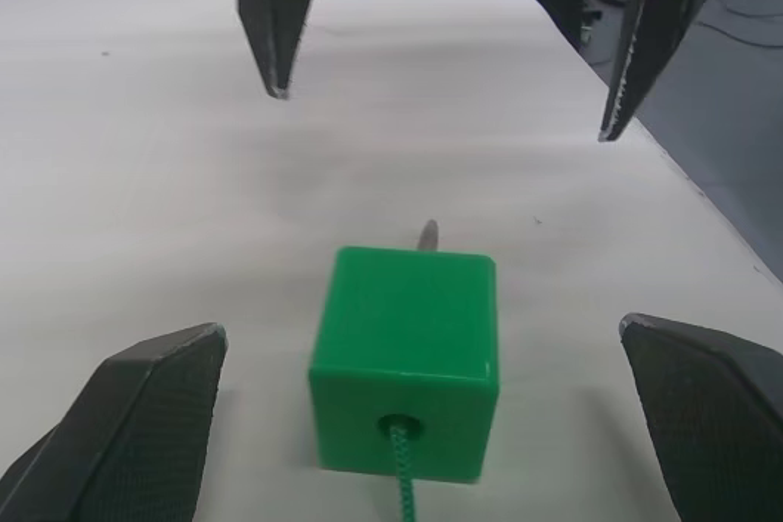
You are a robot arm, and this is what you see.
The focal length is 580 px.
Determine the physical width of the dark green block at <408, 354>.
Answer:
28 millimetres
Range to the dark green block at <408, 354>?
Answer:
87 millimetres
